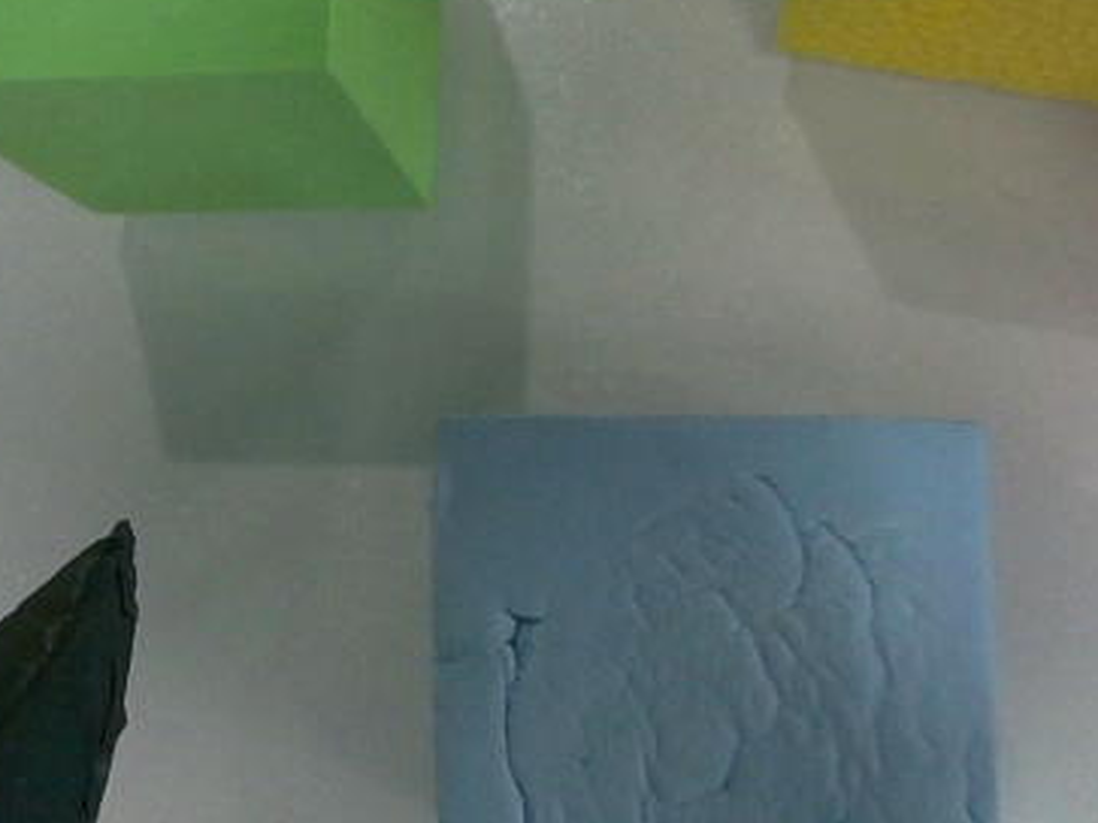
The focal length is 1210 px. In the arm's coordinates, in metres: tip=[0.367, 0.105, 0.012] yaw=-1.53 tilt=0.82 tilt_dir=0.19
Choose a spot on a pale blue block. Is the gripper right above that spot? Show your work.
Pale blue block: pixel (712, 630)
Spot straight below the gripper: (603, 572)
Gap right in the picture: about 0.011 m
Gap up in the picture: about -0.005 m
Picture right, in the arm's axes = (cos(yaw), sin(yaw)) = (cos(-1.53), sin(-1.53)) = (0.041, -0.999)
Picture up, in the arm's axes = (-sin(yaw), cos(yaw)) = (0.999, 0.041)
Move = gap right * picture right + gap up * picture up = 0.011 * (0.041, -0.999) + (-0.005) * (0.999, 0.041) = (-0.005, -0.011) m
Goal = tip + move = (0.367, 0.105) + (-0.005, -0.011) = (0.362, 0.094) m
Distance to move = sqrt((-0.005)^2 + (-0.011)^2) = 0.012 m
Lined up (within 0.02 m)? 0.012 < 0.02, so yes
